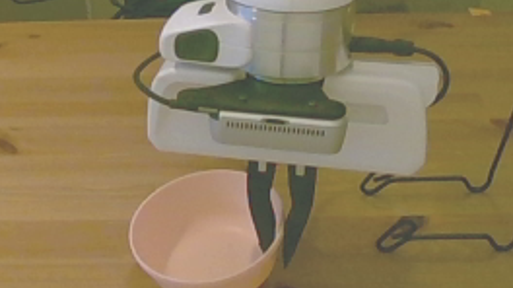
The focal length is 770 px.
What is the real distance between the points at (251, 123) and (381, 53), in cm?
10.1
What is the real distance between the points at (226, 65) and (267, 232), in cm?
15.0
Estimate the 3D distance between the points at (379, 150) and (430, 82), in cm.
5.7
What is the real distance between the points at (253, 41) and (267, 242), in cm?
17.7
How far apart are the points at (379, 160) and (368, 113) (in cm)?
3.5
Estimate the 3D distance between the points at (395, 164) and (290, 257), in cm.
11.6
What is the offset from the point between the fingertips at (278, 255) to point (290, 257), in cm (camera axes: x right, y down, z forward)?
0.7, -0.2, -1.5
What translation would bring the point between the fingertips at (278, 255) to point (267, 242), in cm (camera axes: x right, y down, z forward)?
-1.1, -1.4, -1.5
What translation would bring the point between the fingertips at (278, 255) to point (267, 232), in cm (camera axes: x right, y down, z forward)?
-1.2, -2.2, -1.9
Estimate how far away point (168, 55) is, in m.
0.525
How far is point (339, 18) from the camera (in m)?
0.489
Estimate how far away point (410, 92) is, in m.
0.507
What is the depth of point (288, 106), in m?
0.535
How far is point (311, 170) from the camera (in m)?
0.555
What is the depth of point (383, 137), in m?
0.524
